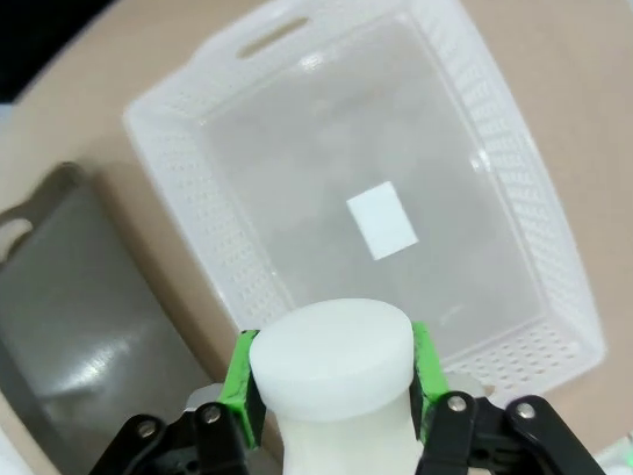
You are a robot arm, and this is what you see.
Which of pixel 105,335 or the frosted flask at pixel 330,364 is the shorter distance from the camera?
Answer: frosted flask at pixel 330,364
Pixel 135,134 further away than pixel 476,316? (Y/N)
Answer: N
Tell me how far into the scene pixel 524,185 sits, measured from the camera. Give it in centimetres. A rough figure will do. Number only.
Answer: 26
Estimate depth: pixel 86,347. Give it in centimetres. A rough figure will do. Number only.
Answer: 37
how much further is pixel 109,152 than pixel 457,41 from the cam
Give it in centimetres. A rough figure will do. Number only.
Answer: 10
